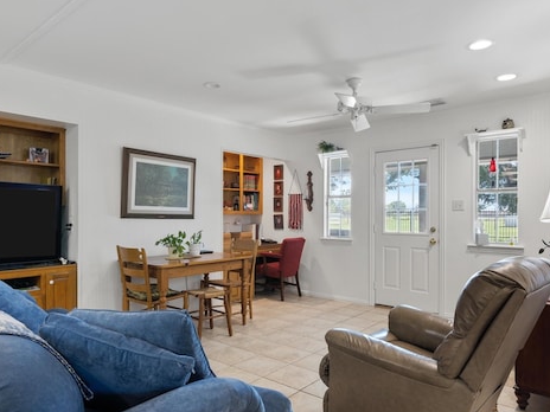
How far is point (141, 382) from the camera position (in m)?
1.19

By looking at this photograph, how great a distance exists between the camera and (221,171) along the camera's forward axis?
213 inches

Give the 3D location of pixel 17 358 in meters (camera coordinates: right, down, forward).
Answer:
(-0.55, 0.33, 0.87)

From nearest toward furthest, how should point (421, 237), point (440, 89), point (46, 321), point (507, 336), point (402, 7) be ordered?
point (46, 321) < point (507, 336) < point (402, 7) < point (440, 89) < point (421, 237)

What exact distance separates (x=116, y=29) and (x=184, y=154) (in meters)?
2.21

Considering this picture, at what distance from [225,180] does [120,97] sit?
277 centimetres

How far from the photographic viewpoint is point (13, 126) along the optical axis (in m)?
3.86

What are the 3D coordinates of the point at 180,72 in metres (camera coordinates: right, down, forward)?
(-0.83, -1.17, 3.70)

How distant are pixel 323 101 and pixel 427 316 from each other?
2.82 meters

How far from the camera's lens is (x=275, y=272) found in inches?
236

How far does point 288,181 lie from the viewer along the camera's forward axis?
6.71 metres

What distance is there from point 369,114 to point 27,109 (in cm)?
311

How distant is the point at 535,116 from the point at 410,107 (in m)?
1.66

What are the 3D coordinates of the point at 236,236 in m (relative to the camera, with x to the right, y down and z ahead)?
(-0.63, 0.49, 6.82)

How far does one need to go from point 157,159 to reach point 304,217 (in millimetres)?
2611

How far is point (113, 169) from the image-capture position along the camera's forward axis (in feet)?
14.0

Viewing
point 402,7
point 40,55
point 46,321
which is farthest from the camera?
point 40,55

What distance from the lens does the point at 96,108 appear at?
414 centimetres

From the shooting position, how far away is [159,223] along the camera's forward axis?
471 cm

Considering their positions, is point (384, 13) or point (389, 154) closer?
point (384, 13)

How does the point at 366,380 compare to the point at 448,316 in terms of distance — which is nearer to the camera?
the point at 366,380

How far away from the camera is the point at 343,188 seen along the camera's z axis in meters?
6.01

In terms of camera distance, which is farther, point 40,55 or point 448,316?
point 448,316
